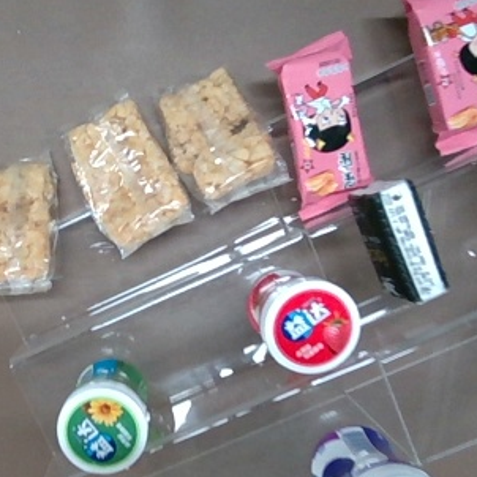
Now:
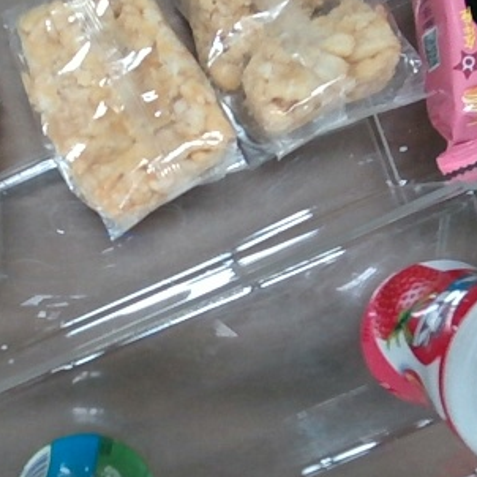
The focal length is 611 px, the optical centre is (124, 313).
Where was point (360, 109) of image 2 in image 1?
[255, 188]
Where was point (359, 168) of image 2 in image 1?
[267, 211]
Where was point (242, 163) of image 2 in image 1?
[192, 217]
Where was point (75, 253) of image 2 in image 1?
[102, 263]
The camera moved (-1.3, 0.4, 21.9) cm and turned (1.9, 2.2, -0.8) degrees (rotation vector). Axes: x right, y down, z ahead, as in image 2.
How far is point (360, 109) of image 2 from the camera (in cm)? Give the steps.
Same point in image 1: (255, 188)
Lens distortion: small
Corrected for the turn = (255, 188) rotated by (-1.9, -2.2, 0.8) degrees = (231, 211)
Shift in x = 231 − 360 = -129 px
Pixels from centre = 231 − 124 = 107 px
Depth = (focal length × move right − pixels from centre × move ahead) ÷ shift = (611 × (-1.3) − 107 × 21.9) ÷ (-129) = (-794.3 − 2343.3) ÷ (-129) = -3137.6 ÷ (-129) = 24.3 cm
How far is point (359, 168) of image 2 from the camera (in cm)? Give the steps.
Same point in image 1: (267, 211)
Lens distortion: small
Corrected for the turn = (267, 211) rotated by (-1.9, -2.2, 0.8) degrees = (243, 234)
Shift in x = 243 − 359 = -116 px
Pixels from centre = 243 − 124 = 119 px
Depth = (focal length × move right − pixels from centre × move ahead) ÷ shift = (611 × (-1.3) − 119 × 21.9) ÷ (-116) = (-794.3 − 2606.1) ÷ (-116) = -3400.4 ÷ (-116) = 29.3 cm
